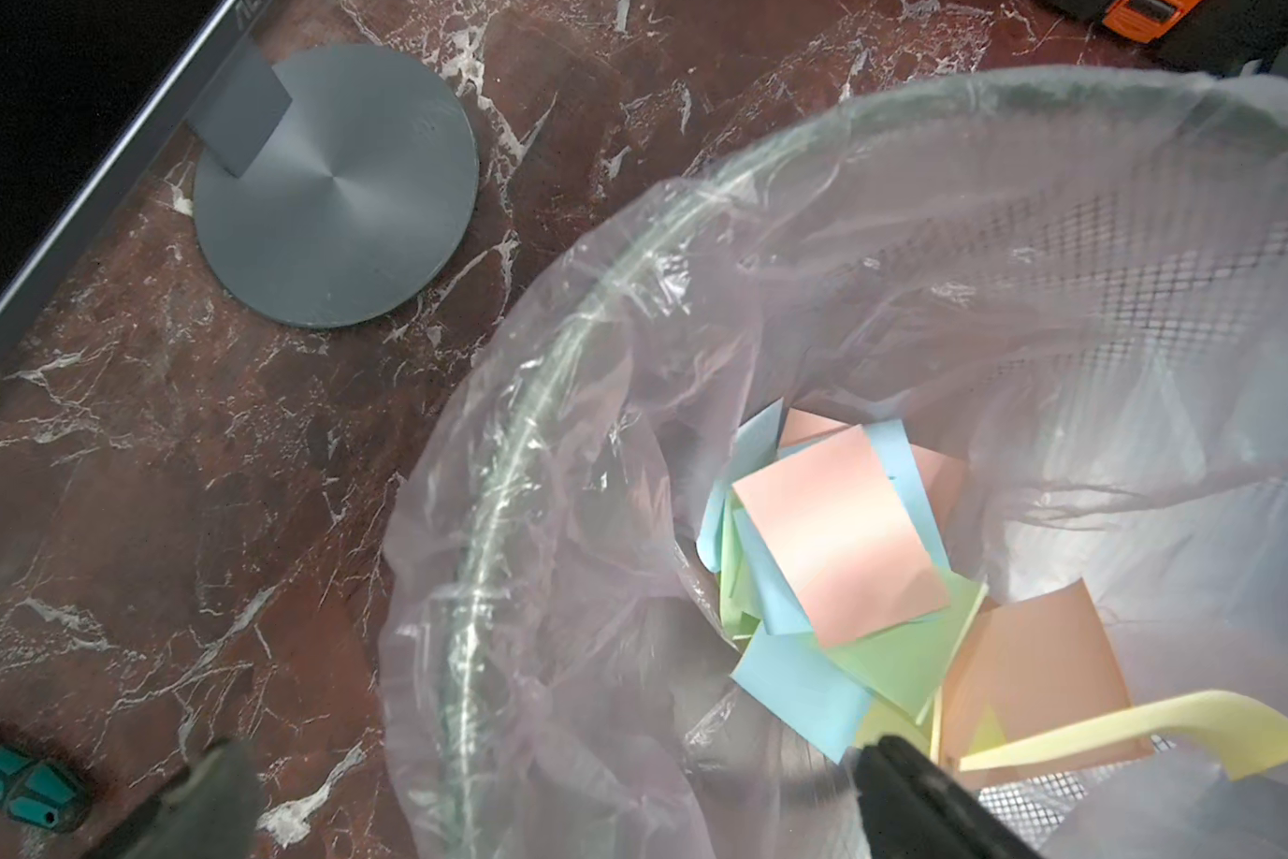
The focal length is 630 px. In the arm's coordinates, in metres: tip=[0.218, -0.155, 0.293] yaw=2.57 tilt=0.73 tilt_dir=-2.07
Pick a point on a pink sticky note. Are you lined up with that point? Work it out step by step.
Pink sticky note: at (839, 542)
Going straight down, the gripper lands at: (585, 626)
Error right in the image ≈ 0.108 m
Error up in the image ≈ 0.039 m
Image right, in the arm's axes = (cos(yaw), sin(yaw)) = (cos(2.57), sin(2.57)) = (-0.841, 0.541)
Image up, in the arm's axes = (-sin(yaw), cos(yaw)) = (-0.541, -0.841)
Move = error right * image right + error up * image up = 0.108 * (-0.841, 0.541) + 0.039 * (-0.541, -0.841) = (-0.112, 0.026) m
New position = tip + move = (0.218, -0.155) + (-0.112, 0.026) = (0.106, -0.129) m
Distance to move = sqrt((-0.112)^2 + 0.026^2) = 0.115 m
Lined up (within 0.02 m)? 0.115 >= 0.02, so no
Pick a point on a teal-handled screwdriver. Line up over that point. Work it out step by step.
Teal-handled screwdriver: at (7, 780)
Going straight down, the gripper lands at: (585, 626)
Error right in the image ≈ -0.322 m
Error up in the image ≈ -0.075 m
Image right, in the arm's axes = (cos(yaw), sin(yaw)) = (cos(2.57), sin(2.57)) = (-0.841, 0.541)
Image up, in the arm's axes = (-sin(yaw), cos(yaw)) = (-0.541, -0.841)
Move = error right * image right + error up * image up = -0.322 * (-0.841, 0.541) + (-0.075) * (-0.541, -0.841) = (0.311, -0.111) m
New position = tip + move = (0.218, -0.155) + (0.311, -0.111) = (0.529, -0.266) m
Distance to move = sqrt(0.311^2 + (-0.111)^2) = 0.330 m
Already lined up (within 0.02 m)? 0.330 >= 0.02, so no
